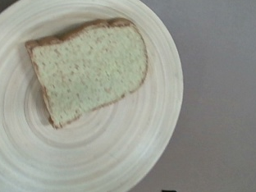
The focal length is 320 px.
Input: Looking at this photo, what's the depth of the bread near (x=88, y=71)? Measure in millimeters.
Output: 393mm.
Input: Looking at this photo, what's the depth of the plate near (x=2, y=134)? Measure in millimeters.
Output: 390mm.
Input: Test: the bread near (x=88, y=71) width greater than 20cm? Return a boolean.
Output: False
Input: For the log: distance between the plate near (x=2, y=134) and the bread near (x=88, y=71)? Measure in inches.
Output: 5.1in.
